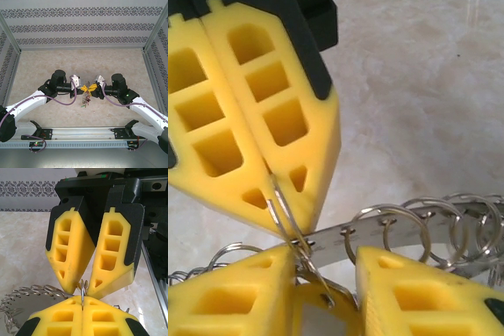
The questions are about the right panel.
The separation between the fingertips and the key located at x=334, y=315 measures 0.015 m.
